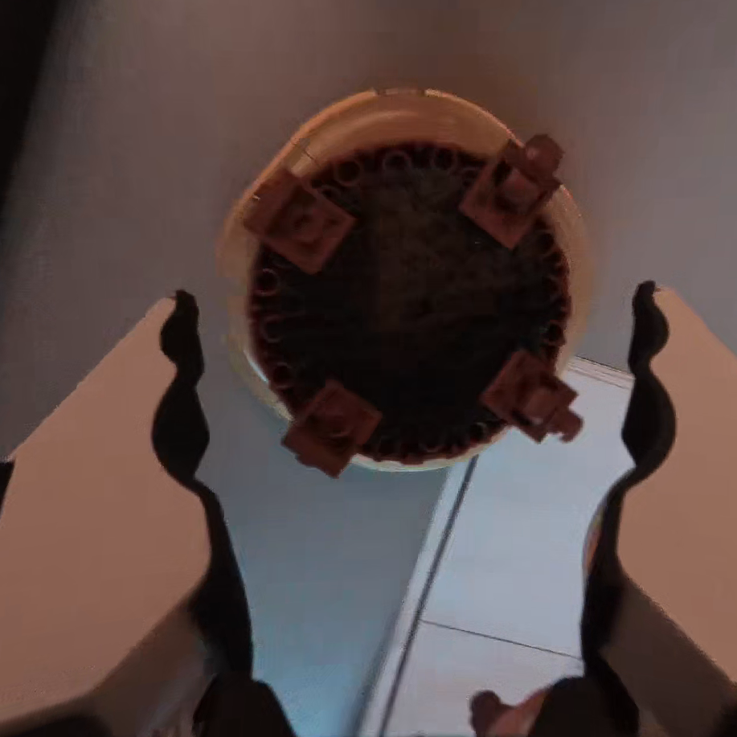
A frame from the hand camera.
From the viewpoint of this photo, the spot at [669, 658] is 6 centimetres away.
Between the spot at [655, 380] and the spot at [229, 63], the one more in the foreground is the spot at [655, 380].
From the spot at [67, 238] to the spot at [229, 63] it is 7 centimetres.
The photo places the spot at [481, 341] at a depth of 15 centimetres.
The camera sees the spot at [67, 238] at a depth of 19 centimetres.
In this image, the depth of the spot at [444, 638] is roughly 22 centimetres.
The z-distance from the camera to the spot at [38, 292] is 19 centimetres.
